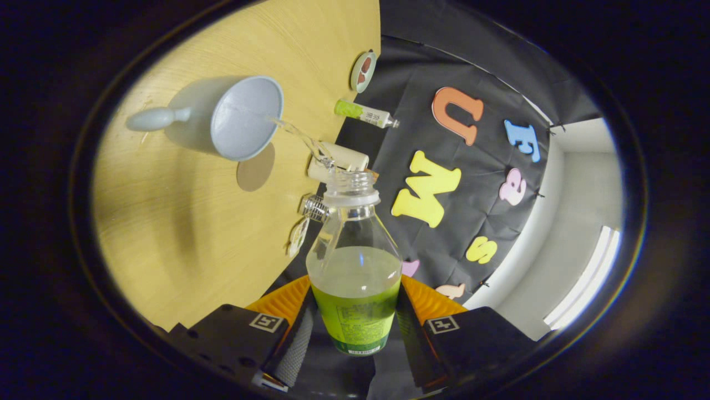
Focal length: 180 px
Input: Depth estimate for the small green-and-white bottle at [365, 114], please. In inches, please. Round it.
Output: approximately 19 in
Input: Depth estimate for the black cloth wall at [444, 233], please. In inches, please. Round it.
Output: approximately 35 in
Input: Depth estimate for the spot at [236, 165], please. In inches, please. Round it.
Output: approximately 10 in
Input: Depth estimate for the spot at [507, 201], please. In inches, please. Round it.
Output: approximately 32 in
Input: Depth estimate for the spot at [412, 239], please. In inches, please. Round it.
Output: approximately 35 in
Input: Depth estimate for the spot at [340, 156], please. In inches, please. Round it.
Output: approximately 19 in
